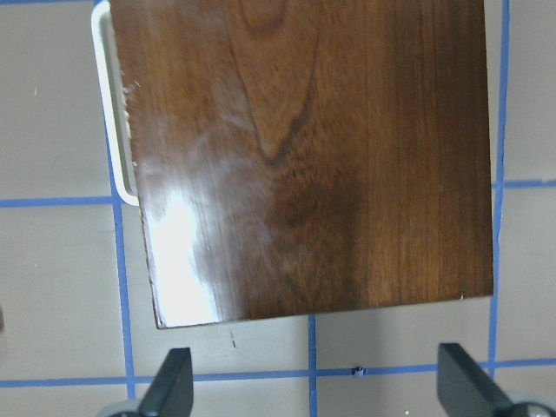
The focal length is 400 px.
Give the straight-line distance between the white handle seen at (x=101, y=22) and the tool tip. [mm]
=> about 317mm
